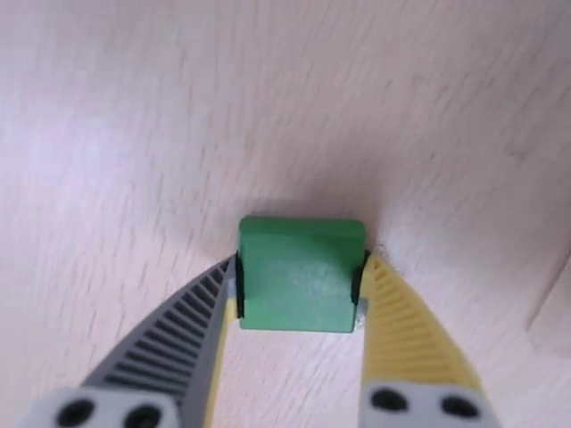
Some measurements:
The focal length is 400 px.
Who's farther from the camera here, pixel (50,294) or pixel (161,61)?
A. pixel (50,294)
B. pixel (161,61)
A.
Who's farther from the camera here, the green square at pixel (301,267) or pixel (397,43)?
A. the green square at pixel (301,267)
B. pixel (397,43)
A.
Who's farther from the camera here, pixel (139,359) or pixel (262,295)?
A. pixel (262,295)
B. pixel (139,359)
A.
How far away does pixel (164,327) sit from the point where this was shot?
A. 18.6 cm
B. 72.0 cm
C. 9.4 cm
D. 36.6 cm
C.
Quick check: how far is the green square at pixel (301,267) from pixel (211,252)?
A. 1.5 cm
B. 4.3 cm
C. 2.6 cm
C.
